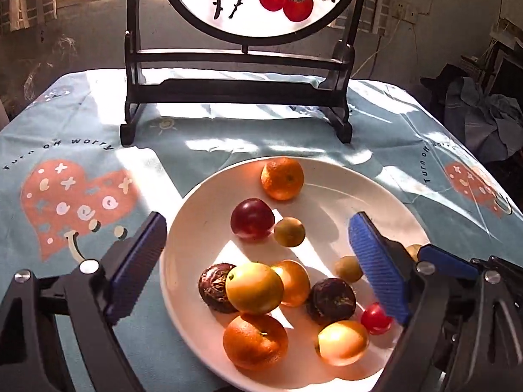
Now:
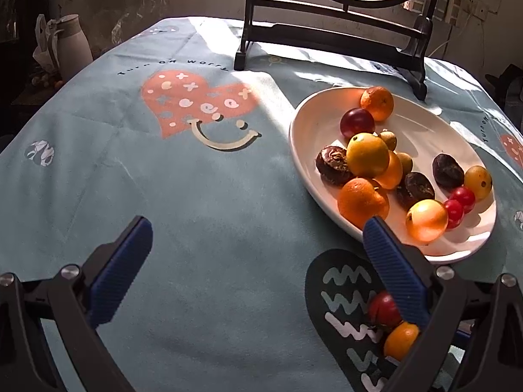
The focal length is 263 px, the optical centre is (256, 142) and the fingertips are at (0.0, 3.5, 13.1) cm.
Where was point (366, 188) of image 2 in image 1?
[251, 337]
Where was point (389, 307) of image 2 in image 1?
out of view
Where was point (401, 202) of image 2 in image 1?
[312, 319]
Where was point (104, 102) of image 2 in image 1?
out of view
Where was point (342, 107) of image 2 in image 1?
[238, 191]
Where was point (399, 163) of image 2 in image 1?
[304, 275]
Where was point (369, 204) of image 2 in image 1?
[257, 356]
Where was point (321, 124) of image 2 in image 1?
[210, 222]
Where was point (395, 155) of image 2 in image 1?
[297, 267]
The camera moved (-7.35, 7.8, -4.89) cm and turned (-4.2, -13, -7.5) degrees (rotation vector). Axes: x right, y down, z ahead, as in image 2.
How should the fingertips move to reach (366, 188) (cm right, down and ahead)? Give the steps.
Match in image 1: (251, 337)
Lens distortion: too large to triangulate
Depth by eye ~ 18.9 cm
Right of the camera ~ 8.5 cm
Down from the camera ~ 3.5 cm
From the fingertips = (right, down, depth) - fingertips = (8.5, 3.5, 18.9) - (0.0, 3.5, 13.1) = (8.5, 0.0, 5.8) cm
Between the fingers? no
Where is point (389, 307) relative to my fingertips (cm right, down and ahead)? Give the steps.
Match in image 1: out of view, so can't triangulate
Depth by eye ~ 13.5 cm
Right of the camera ~ 9.0 cm
Down from the camera ~ 11.2 cm
From the fingertips = (right, down, depth) - fingertips = (9.0, 11.2, 13.5) - (0.0, 3.5, 13.1) = (9.0, 7.7, 0.4) cm
Between the fingers? no
